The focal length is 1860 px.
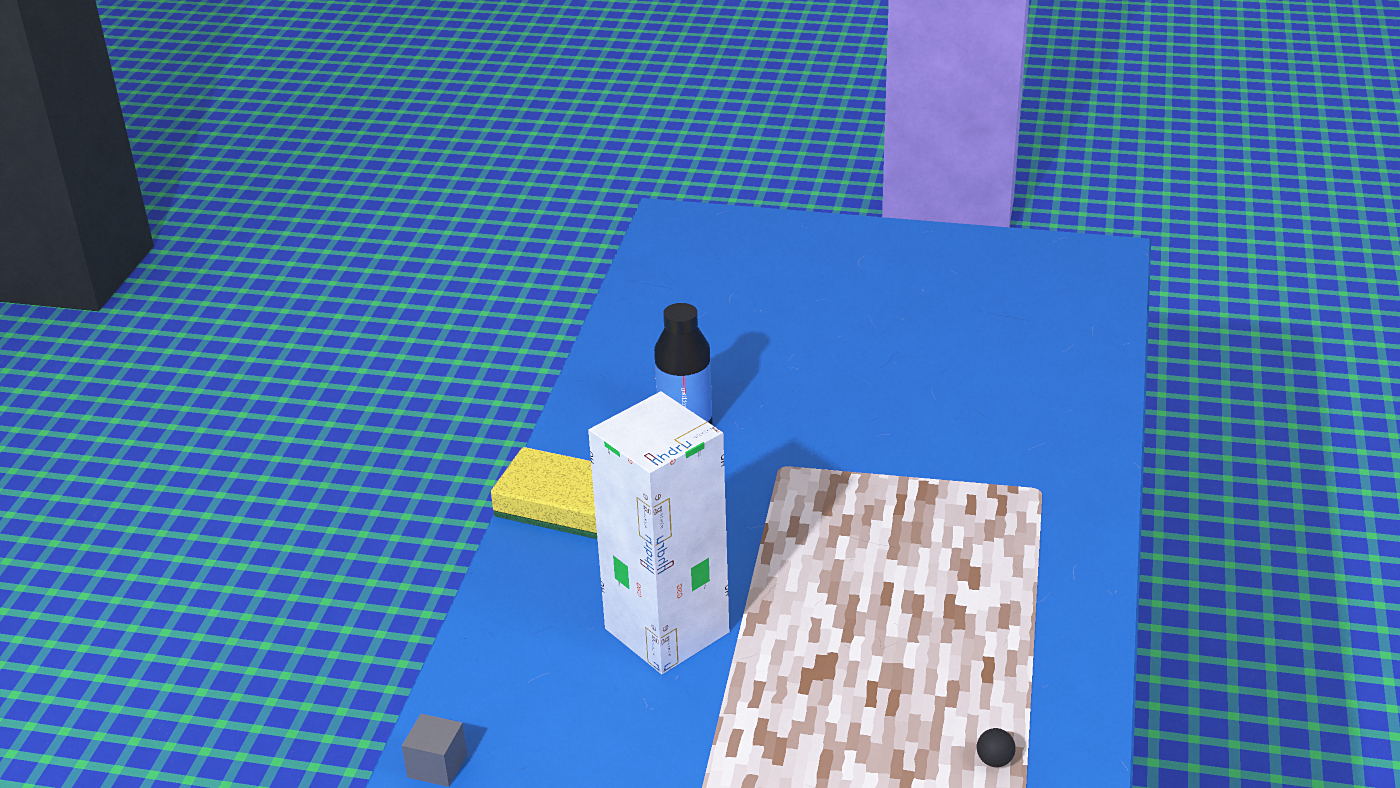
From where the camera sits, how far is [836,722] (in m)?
1.400

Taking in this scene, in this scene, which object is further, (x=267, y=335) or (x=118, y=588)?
(x=267, y=335)

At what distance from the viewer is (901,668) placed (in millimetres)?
1444

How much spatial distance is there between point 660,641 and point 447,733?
0.178m

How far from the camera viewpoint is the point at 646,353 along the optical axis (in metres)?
1.804

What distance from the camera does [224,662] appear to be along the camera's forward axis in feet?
7.739

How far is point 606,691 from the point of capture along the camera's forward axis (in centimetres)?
143.5

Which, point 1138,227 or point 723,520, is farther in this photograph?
point 1138,227

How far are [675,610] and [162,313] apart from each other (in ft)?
6.025

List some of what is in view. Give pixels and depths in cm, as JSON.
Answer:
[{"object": "bottle", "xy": [684, 361], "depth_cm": 163.4}, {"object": "box", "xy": [661, 529], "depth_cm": 136.7}]

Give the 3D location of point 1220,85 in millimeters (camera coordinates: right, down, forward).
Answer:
(992, -588, 3550)

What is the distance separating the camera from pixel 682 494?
1366 millimetres

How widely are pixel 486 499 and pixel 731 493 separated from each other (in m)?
1.036

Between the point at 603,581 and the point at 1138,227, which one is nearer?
the point at 603,581

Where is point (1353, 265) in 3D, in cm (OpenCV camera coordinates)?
(106.1, -20.9, 302.4)

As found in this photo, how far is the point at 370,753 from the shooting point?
222.5cm

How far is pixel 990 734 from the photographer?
1348mm

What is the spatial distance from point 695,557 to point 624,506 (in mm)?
73
